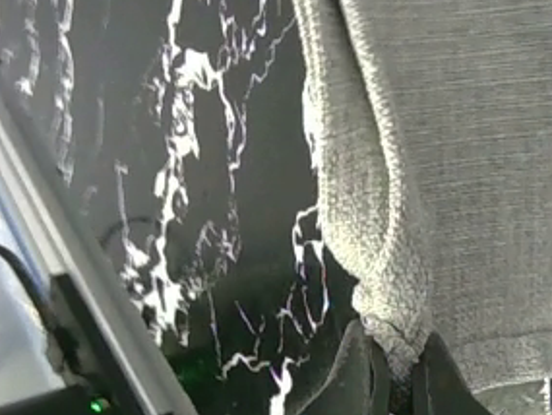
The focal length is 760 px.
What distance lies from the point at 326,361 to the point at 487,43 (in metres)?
0.138

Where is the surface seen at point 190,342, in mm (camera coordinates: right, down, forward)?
(-38, 62, 356)

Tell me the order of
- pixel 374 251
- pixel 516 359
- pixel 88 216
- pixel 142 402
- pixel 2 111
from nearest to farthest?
pixel 374 251, pixel 516 359, pixel 142 402, pixel 88 216, pixel 2 111

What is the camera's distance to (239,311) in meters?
0.310

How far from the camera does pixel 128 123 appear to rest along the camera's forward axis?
0.371 m

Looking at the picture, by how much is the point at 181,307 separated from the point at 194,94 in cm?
10.2

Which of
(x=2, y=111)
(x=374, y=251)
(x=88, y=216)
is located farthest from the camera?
(x=2, y=111)

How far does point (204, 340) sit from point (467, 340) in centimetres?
19.6

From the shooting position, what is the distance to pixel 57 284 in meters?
0.479

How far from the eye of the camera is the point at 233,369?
32.4 centimetres

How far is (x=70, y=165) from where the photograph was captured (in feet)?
1.484

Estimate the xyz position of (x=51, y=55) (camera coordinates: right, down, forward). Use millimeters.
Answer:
(-120, -82, 446)

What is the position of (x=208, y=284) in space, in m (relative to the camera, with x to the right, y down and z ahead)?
(-0.027, 0.033, 0.330)

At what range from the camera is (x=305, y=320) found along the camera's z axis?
0.269 metres

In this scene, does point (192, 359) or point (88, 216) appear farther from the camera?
point (88, 216)

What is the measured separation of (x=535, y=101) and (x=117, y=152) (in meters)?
0.267

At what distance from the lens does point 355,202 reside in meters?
0.143

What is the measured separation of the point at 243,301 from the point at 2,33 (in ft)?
0.984

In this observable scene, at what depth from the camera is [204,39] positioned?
297mm

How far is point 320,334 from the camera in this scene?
0.261m

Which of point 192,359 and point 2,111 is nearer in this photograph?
point 192,359

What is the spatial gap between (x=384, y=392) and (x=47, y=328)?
425 mm
